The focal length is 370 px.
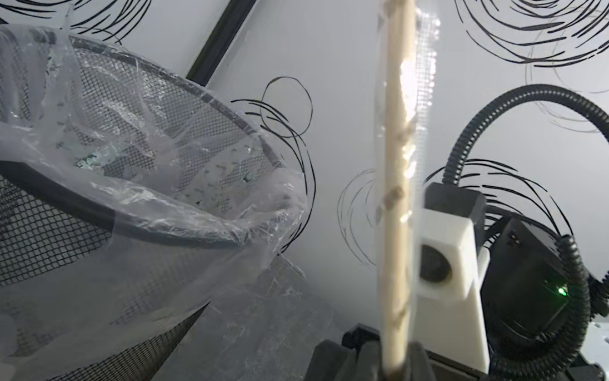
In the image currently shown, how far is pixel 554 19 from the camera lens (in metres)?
0.537

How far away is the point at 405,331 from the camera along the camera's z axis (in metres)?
0.082

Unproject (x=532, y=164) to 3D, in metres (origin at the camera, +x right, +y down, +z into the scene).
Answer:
(0.402, -0.040, 0.590)

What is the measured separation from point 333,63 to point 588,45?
464 mm

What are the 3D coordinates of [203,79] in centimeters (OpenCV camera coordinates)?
(-20.4, -22.3, 83.8)

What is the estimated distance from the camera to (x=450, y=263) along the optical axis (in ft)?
0.479

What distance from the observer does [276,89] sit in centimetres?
78.8

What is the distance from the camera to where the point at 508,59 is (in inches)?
22.87

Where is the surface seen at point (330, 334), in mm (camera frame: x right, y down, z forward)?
(54, 231, 692)

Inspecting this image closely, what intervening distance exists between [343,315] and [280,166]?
19.60 inches

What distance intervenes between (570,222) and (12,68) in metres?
0.728

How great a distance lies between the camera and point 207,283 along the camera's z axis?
288mm

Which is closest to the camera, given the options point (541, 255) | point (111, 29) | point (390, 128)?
point (390, 128)

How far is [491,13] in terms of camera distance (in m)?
0.581

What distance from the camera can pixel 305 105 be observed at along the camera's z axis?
76.4cm

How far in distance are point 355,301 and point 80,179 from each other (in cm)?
63.6

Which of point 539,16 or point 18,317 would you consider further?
point 539,16

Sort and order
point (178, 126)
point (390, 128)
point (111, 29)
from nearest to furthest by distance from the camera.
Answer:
point (390, 128)
point (178, 126)
point (111, 29)

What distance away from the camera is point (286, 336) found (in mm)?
635

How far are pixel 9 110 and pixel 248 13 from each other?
566mm

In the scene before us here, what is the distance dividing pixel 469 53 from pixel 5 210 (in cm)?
62.8

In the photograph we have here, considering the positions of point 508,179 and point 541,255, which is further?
point 508,179

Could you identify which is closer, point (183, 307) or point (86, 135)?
point (183, 307)
